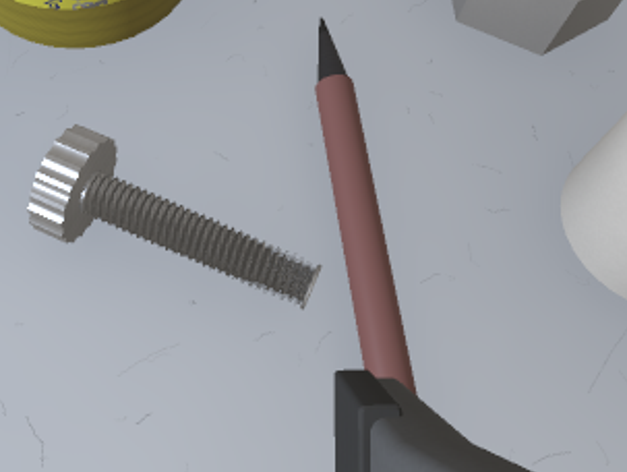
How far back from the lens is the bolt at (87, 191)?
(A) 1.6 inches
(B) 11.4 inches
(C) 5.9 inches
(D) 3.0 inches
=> (C)
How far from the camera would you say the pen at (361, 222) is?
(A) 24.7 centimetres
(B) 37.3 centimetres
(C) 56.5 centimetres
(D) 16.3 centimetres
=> (D)
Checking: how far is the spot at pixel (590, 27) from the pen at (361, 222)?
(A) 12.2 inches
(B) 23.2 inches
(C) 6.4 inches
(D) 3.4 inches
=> (D)
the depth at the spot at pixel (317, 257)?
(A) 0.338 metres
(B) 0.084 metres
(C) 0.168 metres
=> (C)
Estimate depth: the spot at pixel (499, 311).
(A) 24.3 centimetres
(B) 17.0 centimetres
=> (B)
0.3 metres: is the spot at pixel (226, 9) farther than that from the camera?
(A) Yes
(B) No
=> (B)
